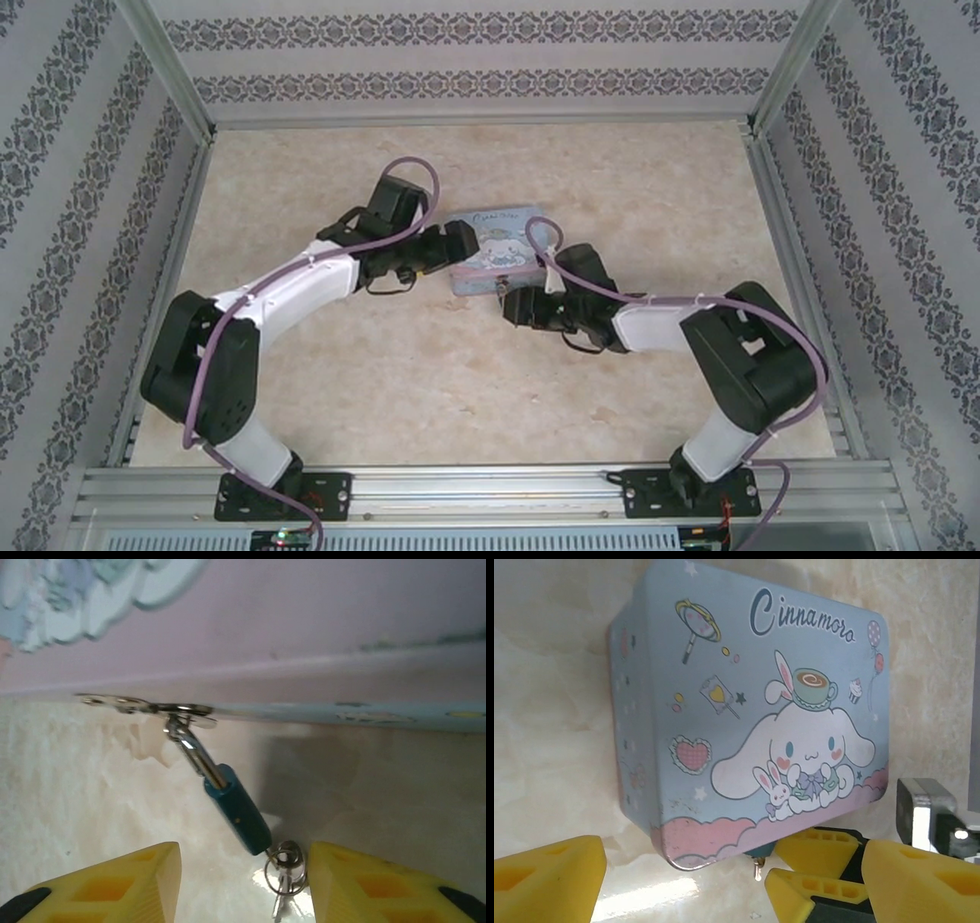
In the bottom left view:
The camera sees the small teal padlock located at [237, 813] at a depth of 9 centimeters.
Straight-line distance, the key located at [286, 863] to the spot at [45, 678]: 9 centimeters.
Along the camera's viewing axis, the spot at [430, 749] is 8 centimeters out.
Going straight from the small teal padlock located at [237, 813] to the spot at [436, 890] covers 5 centimeters.
